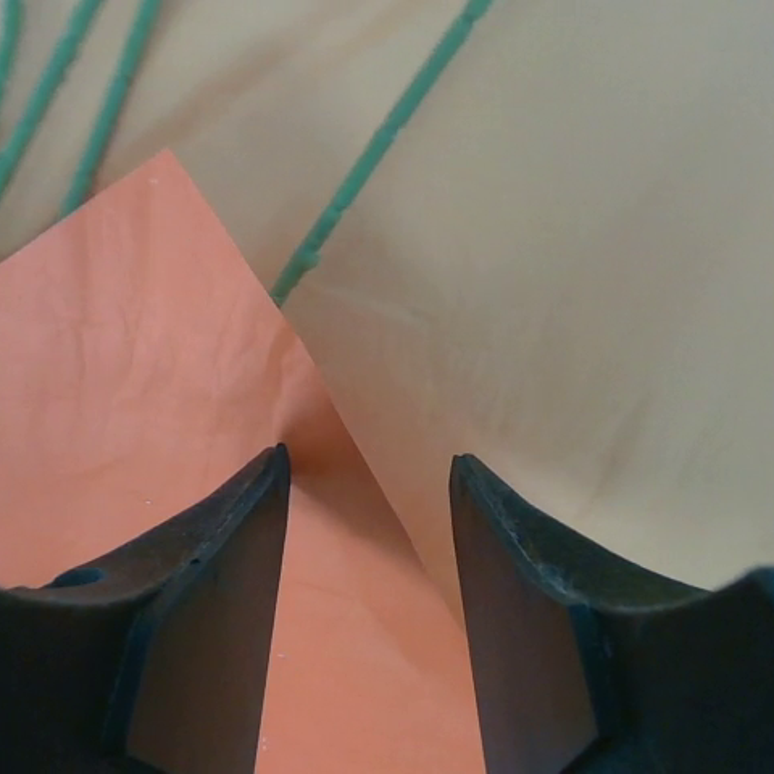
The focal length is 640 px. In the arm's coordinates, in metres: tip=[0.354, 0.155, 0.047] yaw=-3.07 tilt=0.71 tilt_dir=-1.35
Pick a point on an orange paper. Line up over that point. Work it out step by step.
Orange paper: pixel (99, 382)
Spot straight below the gripper: (385, 430)
Offset right in the picture ≈ -0.076 m
Offset up in the picture ≈ 0.015 m
Picture right, in the arm's axes = (cos(yaw), sin(yaw)) = (cos(-3.07), sin(-3.07)) = (-0.997, -0.072)
Picture up, in the arm's axes = (-sin(yaw), cos(yaw)) = (0.072, -0.997)
Move = offset right × picture right + offset up × picture up = -0.076 × (-0.997, -0.072) + 0.015 × (0.072, -0.997) = (0.077, -0.009) m
Goal = tip + move = (0.354, 0.155) + (0.077, -0.009) = (0.431, 0.146) m
Distance to move = √(0.077² + (-0.009)²) = 0.078 m
Lined up already (within 0.02 m)? 0.078 ≥ 0.02, so no
